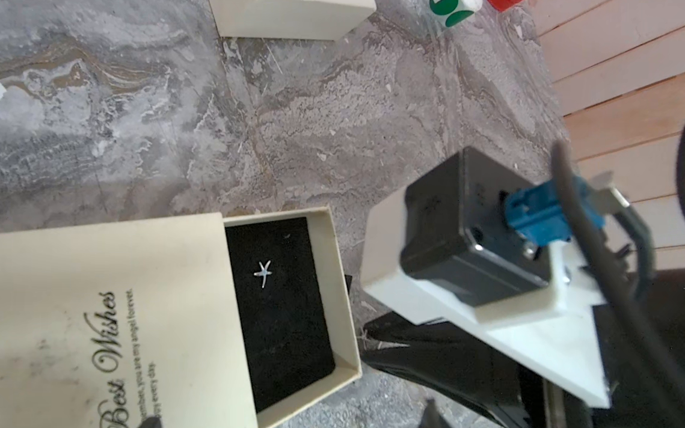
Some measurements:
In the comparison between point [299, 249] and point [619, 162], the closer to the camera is point [299, 249].
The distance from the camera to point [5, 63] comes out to 5 inches.
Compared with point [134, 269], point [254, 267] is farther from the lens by 2 inches.
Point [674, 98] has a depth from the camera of 22 inches.
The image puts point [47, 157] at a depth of 5 inches.
